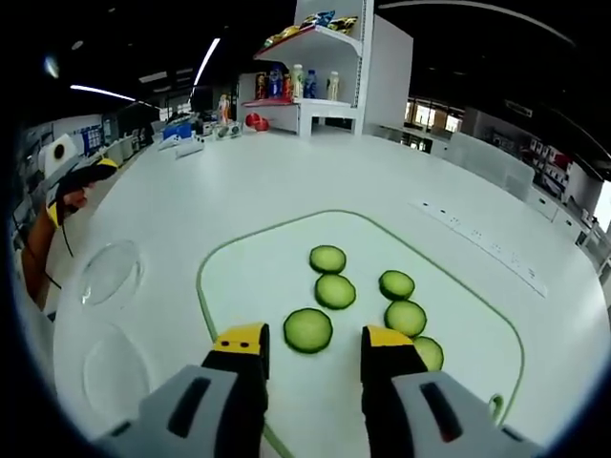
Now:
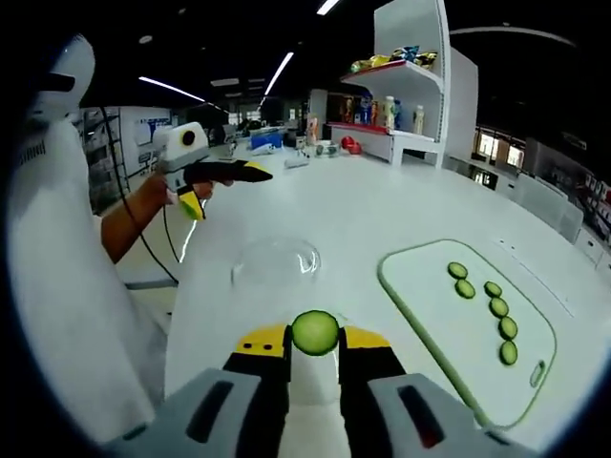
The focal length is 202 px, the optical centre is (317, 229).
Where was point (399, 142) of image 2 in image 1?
[307, 110]
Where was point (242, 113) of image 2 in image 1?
[173, 106]
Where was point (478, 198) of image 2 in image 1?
[401, 161]
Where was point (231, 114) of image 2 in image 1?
[162, 110]
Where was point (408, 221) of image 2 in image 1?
[279, 195]
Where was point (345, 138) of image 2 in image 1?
[249, 115]
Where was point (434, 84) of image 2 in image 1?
[351, 47]
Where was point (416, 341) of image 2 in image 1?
hidden
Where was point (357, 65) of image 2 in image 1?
[272, 39]
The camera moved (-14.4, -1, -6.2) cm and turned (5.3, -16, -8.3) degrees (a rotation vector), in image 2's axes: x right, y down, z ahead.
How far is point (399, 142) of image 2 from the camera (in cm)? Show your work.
In image 1: (307, 110)
Lens distortion: too large to triangulate
Depth ~ 80.6 cm
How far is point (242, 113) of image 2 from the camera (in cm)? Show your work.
In image 1: (173, 106)
Lens distortion: too large to triangulate
Depth ~ 559.4 cm
